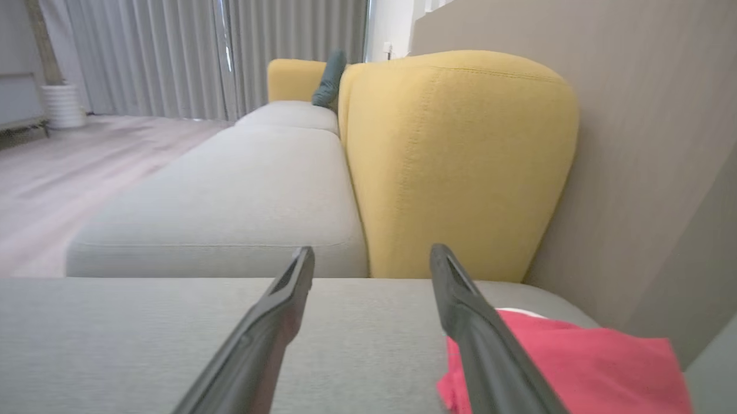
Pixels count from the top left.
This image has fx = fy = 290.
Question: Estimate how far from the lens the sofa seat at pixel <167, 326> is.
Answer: 29.2 cm.

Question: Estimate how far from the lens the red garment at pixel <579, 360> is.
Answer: 22.6 cm.

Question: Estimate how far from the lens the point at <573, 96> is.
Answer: 44.7 cm.

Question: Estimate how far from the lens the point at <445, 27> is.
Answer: 113.2 cm.

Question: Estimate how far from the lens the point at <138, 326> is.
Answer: 28.7 cm.

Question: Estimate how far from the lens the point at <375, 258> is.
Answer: 57.6 cm.

